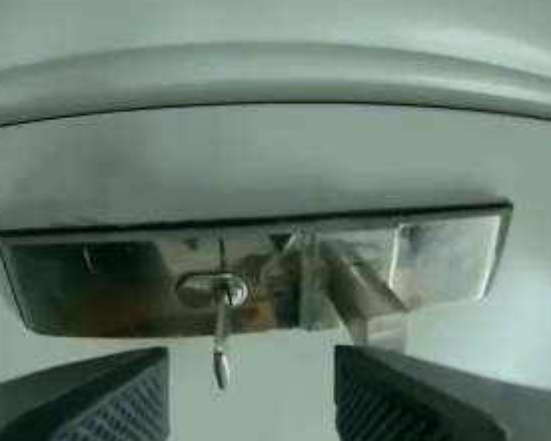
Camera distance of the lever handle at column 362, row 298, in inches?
Around 5.6 in.
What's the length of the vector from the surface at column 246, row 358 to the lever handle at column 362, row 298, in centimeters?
Approximately 8.9 cm.
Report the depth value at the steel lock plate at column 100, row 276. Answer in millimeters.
Around 143 mm.
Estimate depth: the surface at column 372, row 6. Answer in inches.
The camera is 4.7 in from the surface at column 372, row 6.
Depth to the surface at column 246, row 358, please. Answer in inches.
I'd estimate 7.2 in.
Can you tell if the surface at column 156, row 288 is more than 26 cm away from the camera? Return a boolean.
false
